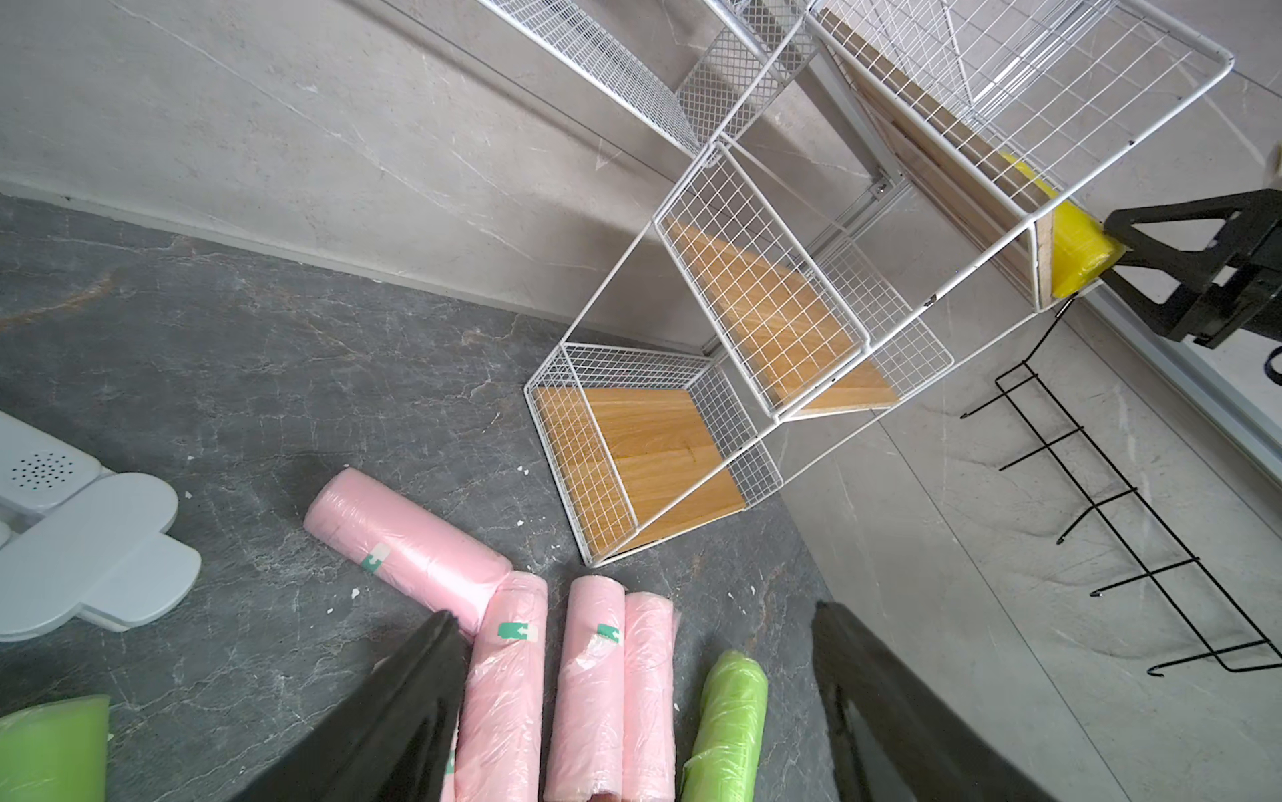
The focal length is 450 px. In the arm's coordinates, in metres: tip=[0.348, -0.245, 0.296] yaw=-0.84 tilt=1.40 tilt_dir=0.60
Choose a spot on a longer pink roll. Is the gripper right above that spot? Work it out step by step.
Longer pink roll: pixel (585, 756)
Going straight down, the gripper lands: below the picture
Error right in the picture ≈ 0.130 m
Error up in the picture ≈ 0.042 m
Picture right, in the arm's axes = (cos(yaw), sin(yaw)) = (cos(-0.84), sin(-0.84)) = (0.667, -0.745)
Picture up, in the arm's axes = (-sin(yaw), cos(yaw)) = (0.745, 0.667)
Move = error right × picture right + error up × picture up = 0.130 × (0.667, -0.745) + 0.042 × (0.745, 0.667) = (0.118, -0.069) m
Target = tip + move = (0.348, -0.245) + (0.118, -0.069) = (0.466, -0.314) m
Length of the move = √(0.118² + (-0.069)²) = 0.137 m
Lined up (within 0.02 m)? 0.137 ≥ 0.02, so no
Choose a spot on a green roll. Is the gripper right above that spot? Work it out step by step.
Green roll: pixel (723, 714)
Going straight down, the gripper lands: below the picture
Error right in the picture ≈ 0.269 m
Error up in the picture ≈ 0.090 m
Picture right, in the arm's axes = (cos(yaw), sin(yaw)) = (cos(-0.84), sin(-0.84)) = (0.667, -0.745)
Picture up, in the arm's axes = (-sin(yaw), cos(yaw)) = (0.745, 0.667)
Move = error right × picture right + error up × picture up = 0.269 × (0.667, -0.745) + 0.090 × (0.745, 0.667) = (0.246, -0.140) m
Target = tip + move = (0.348, -0.245) + (0.246, -0.140) = (0.594, -0.385) m
Length of the move = √(0.246² + (-0.140)²) = 0.283 m
Lined up (within 0.02 m)? 0.283 ≥ 0.02, so no
